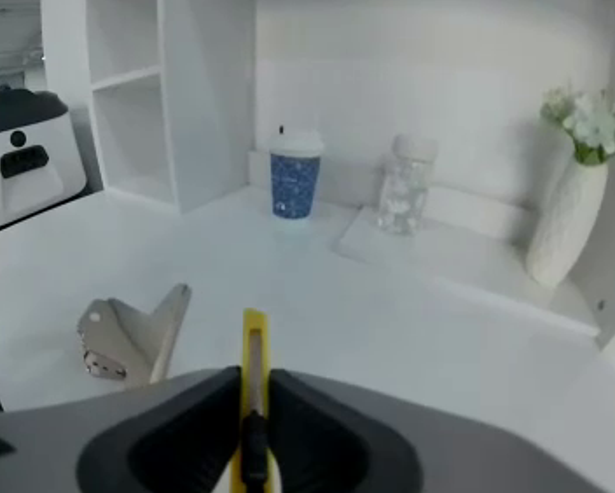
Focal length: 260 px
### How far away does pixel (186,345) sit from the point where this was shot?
0.215 meters

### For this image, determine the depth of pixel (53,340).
0.179 meters

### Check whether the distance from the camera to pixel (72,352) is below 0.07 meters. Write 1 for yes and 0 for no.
0

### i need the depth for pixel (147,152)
0.591 meters

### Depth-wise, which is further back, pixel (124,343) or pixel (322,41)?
pixel (322,41)

